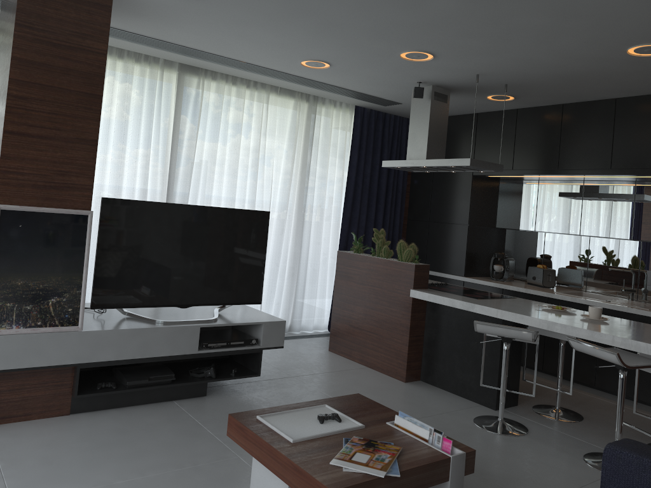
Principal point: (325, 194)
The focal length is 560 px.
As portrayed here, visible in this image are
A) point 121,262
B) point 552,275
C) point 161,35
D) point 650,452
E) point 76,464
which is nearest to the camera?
point 650,452

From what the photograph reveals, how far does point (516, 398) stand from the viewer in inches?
166

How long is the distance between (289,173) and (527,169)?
7.86ft

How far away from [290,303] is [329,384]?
5.57ft

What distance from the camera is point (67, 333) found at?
3.22m

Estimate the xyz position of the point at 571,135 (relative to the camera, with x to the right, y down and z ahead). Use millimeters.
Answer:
(2293, -548, 5227)

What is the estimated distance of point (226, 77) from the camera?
549 cm

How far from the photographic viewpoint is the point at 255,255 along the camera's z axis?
13.7 ft

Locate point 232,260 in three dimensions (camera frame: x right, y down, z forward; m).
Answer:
(-0.68, 0.49, 4.07)

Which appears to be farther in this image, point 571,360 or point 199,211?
point 571,360

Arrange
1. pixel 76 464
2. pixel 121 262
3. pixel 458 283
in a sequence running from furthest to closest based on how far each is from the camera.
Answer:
pixel 458 283, pixel 121 262, pixel 76 464

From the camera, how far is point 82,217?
3.30m

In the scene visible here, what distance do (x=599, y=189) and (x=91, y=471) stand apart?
192 inches

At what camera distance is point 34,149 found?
3146mm

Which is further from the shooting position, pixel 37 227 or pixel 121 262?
pixel 121 262

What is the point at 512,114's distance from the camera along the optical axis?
577 cm

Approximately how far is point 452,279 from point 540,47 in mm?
3100

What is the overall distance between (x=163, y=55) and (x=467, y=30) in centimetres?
267

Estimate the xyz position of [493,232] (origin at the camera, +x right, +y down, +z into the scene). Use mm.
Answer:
(1892, 433, 6343)

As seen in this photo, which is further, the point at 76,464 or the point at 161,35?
the point at 161,35

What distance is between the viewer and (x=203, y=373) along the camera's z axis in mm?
3907

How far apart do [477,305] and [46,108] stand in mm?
3079

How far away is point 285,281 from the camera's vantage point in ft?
19.6
